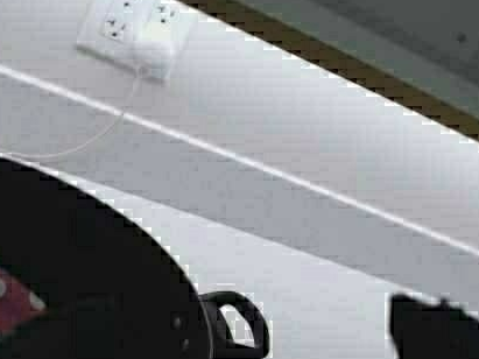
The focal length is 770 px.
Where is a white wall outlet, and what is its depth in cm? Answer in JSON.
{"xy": [135, 26], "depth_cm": 77.9}
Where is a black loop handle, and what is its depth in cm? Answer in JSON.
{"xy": [229, 352], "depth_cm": 53.6}
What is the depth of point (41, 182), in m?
0.562
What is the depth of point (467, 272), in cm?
110.7
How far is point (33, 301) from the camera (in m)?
0.556
